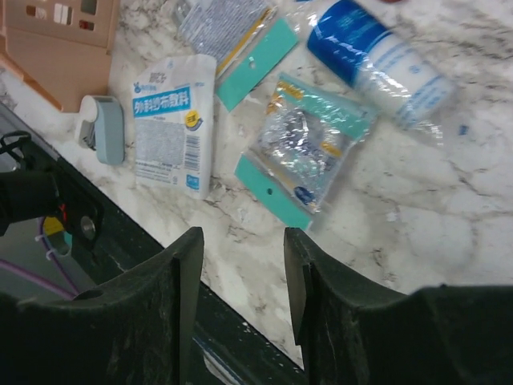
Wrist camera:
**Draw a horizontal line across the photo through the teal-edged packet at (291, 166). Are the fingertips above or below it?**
Below.

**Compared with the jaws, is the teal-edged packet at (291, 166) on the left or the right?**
Right.

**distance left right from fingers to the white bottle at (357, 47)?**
5.8 centimetres right.

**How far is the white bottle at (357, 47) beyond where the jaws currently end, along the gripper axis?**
About 7.7 centimetres.

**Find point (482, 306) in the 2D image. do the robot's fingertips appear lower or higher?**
Higher.

